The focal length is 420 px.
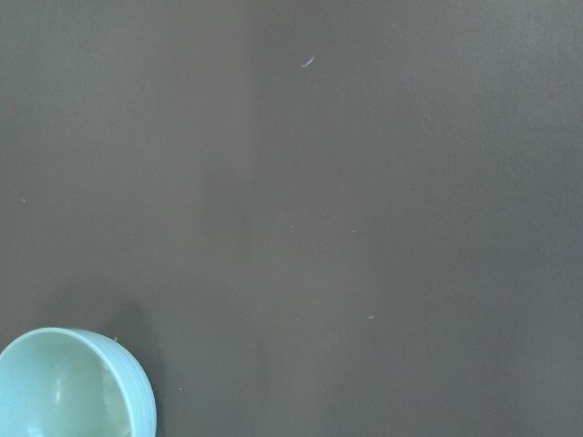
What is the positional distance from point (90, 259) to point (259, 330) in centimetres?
15.7

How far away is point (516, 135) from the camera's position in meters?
0.25

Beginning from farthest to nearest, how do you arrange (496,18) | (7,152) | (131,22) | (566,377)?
1. (7,152)
2. (131,22)
3. (496,18)
4. (566,377)

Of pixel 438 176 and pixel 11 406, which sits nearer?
pixel 438 176

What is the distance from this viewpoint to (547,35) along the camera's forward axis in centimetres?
25.1

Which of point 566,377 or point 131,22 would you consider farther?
point 131,22

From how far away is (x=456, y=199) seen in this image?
258 millimetres

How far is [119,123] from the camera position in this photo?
347 mm

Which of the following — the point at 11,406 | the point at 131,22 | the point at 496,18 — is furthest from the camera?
the point at 131,22

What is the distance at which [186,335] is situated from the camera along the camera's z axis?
0.31 metres

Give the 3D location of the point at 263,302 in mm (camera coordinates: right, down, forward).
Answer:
(-20, 59, 292)

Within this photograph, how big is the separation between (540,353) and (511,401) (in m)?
0.03

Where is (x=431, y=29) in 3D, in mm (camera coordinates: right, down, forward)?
(90, -122, 273)

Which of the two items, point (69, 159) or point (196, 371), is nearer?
point (196, 371)

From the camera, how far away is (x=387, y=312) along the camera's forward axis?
265 millimetres

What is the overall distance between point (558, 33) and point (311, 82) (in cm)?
15.3

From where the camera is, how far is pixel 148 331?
0.32 meters

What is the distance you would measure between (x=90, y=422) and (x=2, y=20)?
380mm

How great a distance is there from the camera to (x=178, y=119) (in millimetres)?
329

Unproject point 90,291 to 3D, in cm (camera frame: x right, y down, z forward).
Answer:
(-16.3, 6.0, 34.0)

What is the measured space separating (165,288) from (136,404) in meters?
0.08

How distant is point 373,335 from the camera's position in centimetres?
26.6

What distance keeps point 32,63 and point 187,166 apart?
199 millimetres
